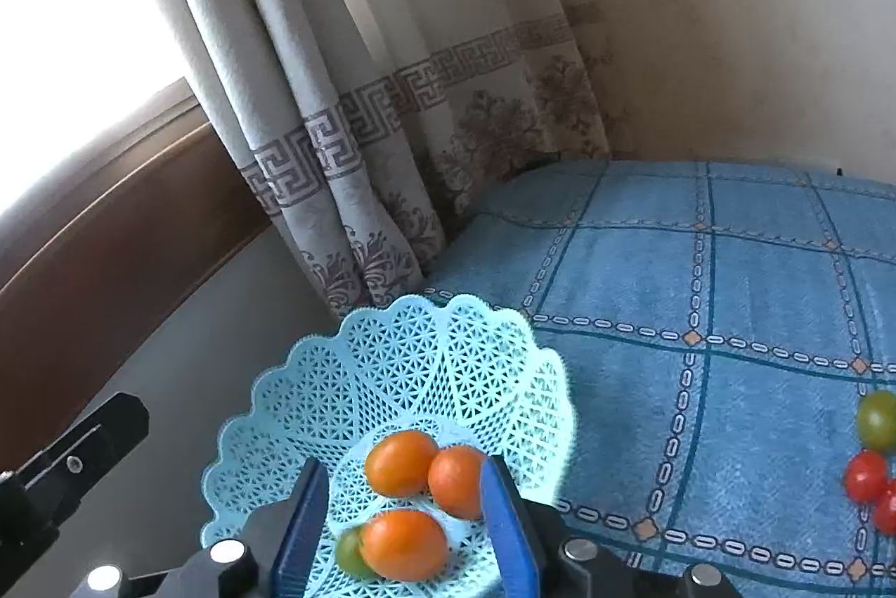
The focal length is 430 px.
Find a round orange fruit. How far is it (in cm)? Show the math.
Pixel: (398, 463)
Edges: (388, 496), (410, 429)
Span in pixels = √((410 - 388)² + (496 - 429)²) = 71 px
Real span ≈ 3.8 cm
Distance from the camera = focal length × real span / span in pixels = 430 × 3.8 / 71 = 23.0 cm
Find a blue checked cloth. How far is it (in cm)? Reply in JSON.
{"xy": [722, 310], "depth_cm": 23.0}
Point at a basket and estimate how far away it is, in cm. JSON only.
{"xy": [461, 371], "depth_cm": 27.3}
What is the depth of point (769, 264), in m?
0.232
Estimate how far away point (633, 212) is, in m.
0.340
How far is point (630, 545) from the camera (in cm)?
17.2
